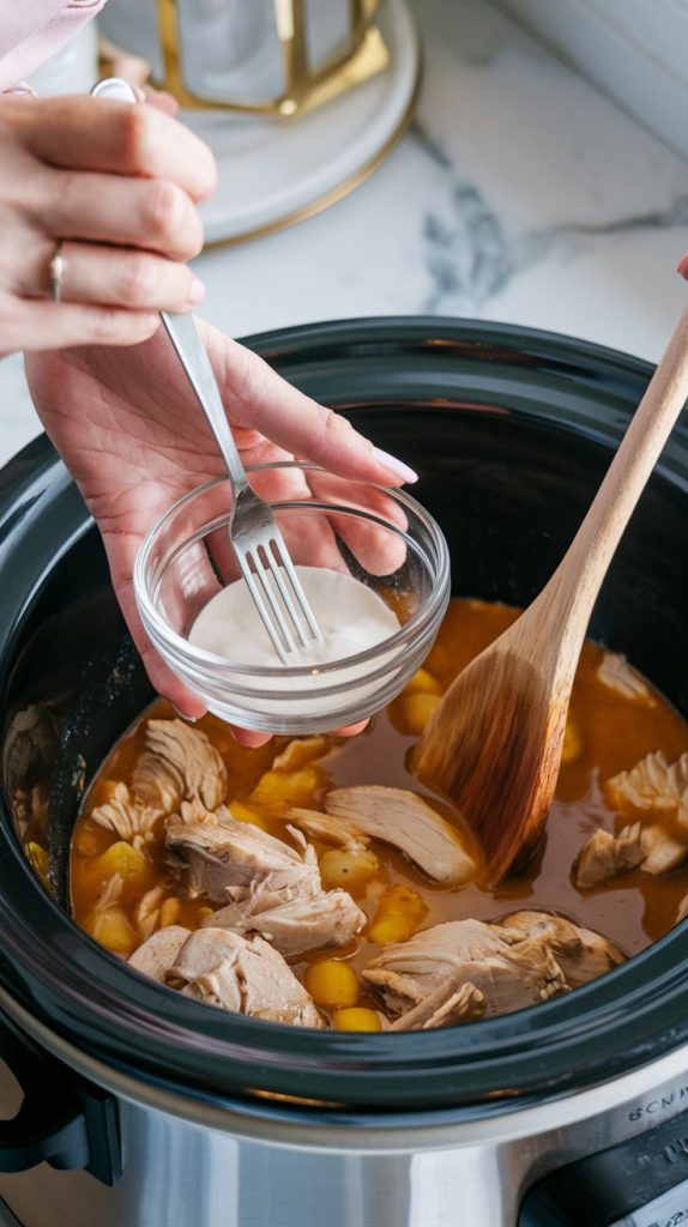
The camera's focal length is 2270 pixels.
Please estimate the real-world length of the fork handle at pixel x=191, y=343, taking its longest visible dimension.
Answer: 121 millimeters.
Depth reading at the metal fork at pixel x=248, y=505?
Answer: 686 millimeters.
What's the end-to-end length of the metal fork at pixel x=248, y=505?
Answer: 181 millimeters.
What is the true 3D distance from the chicken piece at pixel x=468, y=962 to the small clear glass bowl at pixel x=311, y=541?
Answer: 146 millimeters.
To pick up the small clear glass bowl at pixel x=311, y=541, how wide is it across?
Answer: 97 millimeters.
